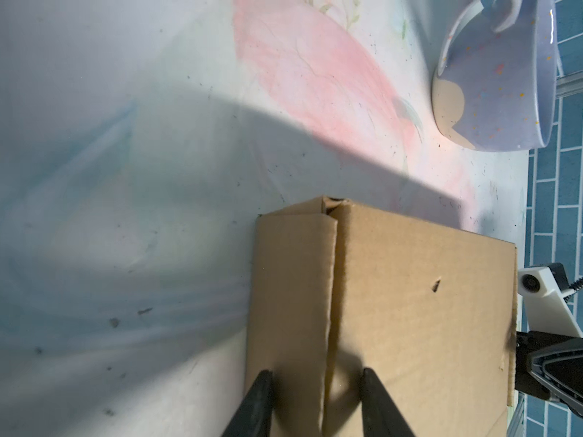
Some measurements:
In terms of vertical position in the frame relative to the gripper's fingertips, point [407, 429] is further down.
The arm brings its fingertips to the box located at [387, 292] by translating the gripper 29mm to the right, 23mm up and 17mm forward.
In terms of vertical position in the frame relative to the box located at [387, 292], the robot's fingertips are further down.
